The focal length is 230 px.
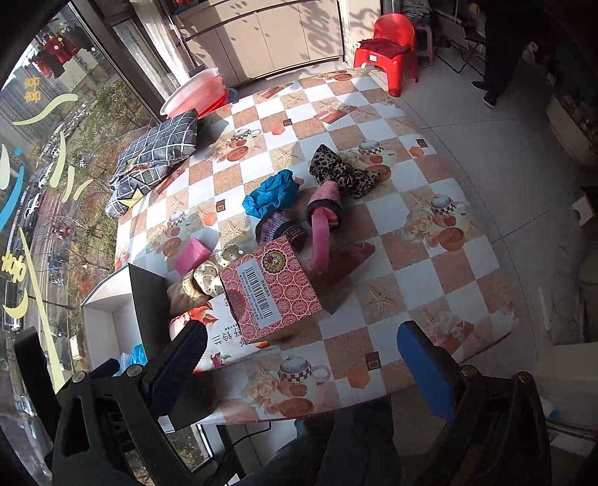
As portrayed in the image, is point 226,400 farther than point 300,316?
Yes

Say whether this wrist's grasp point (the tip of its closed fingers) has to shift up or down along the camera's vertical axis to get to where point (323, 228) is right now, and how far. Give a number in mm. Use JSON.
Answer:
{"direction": "up", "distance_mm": 73}

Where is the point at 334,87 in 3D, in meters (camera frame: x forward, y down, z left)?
(0.481, -0.439, -0.086)

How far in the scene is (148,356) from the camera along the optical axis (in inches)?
10.29

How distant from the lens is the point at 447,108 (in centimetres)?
108.9

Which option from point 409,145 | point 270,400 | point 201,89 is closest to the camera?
point 270,400

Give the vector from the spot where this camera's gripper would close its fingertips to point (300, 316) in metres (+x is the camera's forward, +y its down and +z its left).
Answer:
(0.062, 0.015, 0.002)

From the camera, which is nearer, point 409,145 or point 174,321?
point 174,321

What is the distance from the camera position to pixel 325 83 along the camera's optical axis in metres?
0.488

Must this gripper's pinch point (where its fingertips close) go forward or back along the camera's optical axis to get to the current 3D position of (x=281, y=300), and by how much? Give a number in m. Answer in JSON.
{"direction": "forward", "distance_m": 0.068}

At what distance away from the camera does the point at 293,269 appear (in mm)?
205

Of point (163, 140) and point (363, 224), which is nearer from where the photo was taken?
point (363, 224)

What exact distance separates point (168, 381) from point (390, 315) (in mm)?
307

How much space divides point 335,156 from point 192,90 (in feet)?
3.102

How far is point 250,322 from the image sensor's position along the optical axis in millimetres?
197

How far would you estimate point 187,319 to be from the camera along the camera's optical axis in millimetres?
302

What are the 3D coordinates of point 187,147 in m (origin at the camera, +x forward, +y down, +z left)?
(0.439, -0.249, 0.261)

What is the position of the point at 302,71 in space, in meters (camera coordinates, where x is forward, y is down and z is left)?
(1.424, -1.490, -0.011)

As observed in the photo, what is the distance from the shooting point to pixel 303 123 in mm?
462

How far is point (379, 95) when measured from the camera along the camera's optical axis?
17.88 inches

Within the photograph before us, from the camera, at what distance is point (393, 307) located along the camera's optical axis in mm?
316

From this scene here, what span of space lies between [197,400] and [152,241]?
1.142 feet

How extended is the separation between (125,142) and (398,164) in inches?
52.95

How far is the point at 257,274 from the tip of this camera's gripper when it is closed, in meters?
0.091

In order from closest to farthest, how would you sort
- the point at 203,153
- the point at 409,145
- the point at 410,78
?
the point at 409,145, the point at 203,153, the point at 410,78

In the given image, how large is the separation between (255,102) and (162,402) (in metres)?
0.647

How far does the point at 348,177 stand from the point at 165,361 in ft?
1.149
